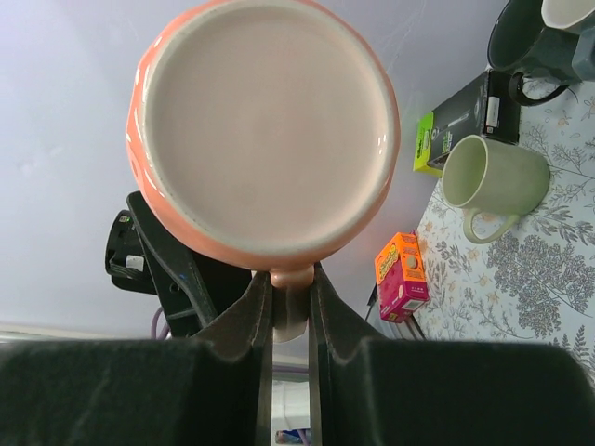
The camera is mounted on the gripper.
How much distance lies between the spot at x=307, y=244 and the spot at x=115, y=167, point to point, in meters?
About 0.646 m
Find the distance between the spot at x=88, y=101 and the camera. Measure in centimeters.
About 59.6 cm
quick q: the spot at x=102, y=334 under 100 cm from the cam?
Yes
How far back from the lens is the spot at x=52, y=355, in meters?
About 0.033 m
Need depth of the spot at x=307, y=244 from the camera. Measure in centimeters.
About 10.1 cm
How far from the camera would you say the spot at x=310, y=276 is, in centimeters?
About 11.6 cm
